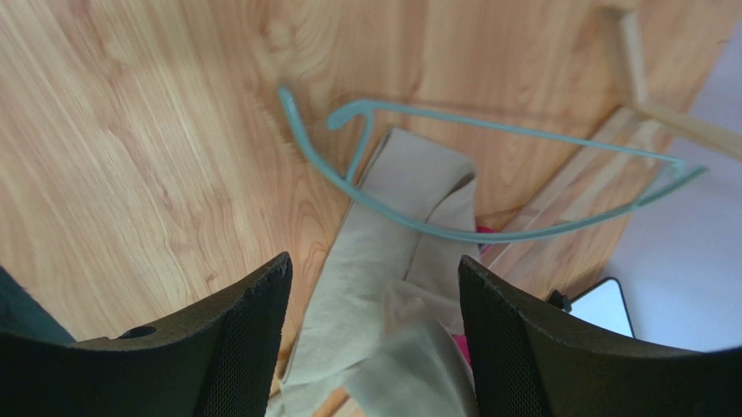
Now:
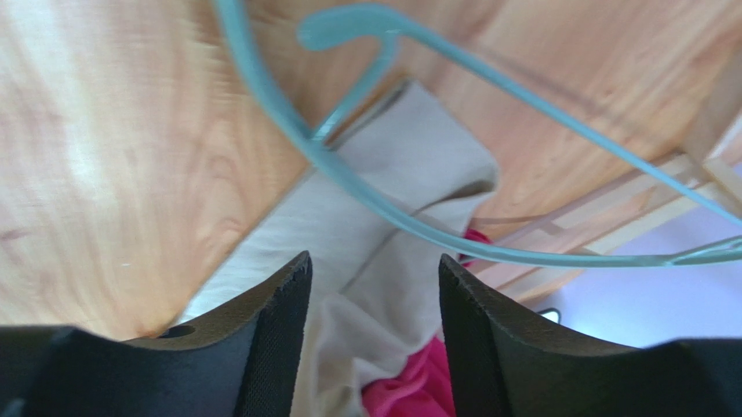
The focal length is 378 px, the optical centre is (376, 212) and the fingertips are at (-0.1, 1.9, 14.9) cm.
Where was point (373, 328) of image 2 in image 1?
[431, 296]
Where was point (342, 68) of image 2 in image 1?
[352, 133]
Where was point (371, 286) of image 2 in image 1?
[421, 272]
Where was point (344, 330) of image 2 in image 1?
[405, 300]
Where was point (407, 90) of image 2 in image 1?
[391, 133]
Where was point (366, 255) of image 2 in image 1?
[410, 251]
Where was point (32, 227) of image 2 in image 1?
[219, 270]
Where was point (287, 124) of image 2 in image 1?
[332, 175]
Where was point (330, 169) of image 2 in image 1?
[363, 198]
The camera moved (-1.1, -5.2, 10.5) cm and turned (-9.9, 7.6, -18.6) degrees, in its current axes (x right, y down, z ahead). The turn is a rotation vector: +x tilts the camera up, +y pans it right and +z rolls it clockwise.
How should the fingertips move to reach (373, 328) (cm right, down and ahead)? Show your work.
In image 1: (431, 296)
Lens distortion: small
With the camera's turn undone = (431, 296) rotated by (9.9, -7.6, 18.6) degrees = (362, 235)
Disparity in y = 235 - 328 = -93 px
Pixels from centre = 235 - 212 = 23 px
Depth = (focal length · move down - pixels from centre · move ahead) / disparity = (378 · (-5.2) - 23 · 10.5) / (-93) = (-1965.6 - 241.5) / (-93) = -2207.1 / (-93) = 23.7 cm
Right of the camera = (x - centre x) · depth / focal length = (373 - 376) · 23.7 / 378 = -0.2 cm
Down from the camera = (y - centre y) · depth / focal length = (328 - 212) · 23.7 / 378 = 7.3 cm
Offset = (right, down, depth) - fingertips = (-0.2, 7.3, 23.7) - (-0.1, 1.9, 14.9) = (-0.1, 5.4, 8.8) cm
Between the fingers? no
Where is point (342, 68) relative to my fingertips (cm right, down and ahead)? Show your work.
In image 1: (352, 133)
Lens distortion: small
With the camera's turn undone = (352, 133) rotated by (9.9, -7.6, 18.6) degrees = (339, 49)
Disparity in y = 49 - 68 = -19 px
Pixels from centre = 49 - 212 = -163 px
Depth = (focal length · move down - pixels from centre · move ahead) / disparity = (378 · (-5.2) - (-163) · 10.5) / (-19) = (-1965.6 - (-1711.5)) / (-19) = -254.1 / (-19) = 13.4 cm
Right of the camera = (x - centre x) · depth / focal length = (342 - 376) · 13.4 / 378 = -1.2 cm
Down from the camera = (y - centre y) · depth / focal length = (68 - 212) · 13.4 / 378 = -5.1 cm
Offset = (right, down, depth) - fingertips = (-1.2, -5.1, 13.4) - (-0.1, 1.9, 14.9) = (-1.1, -7.0, -1.5) cm
Between the fingers? no
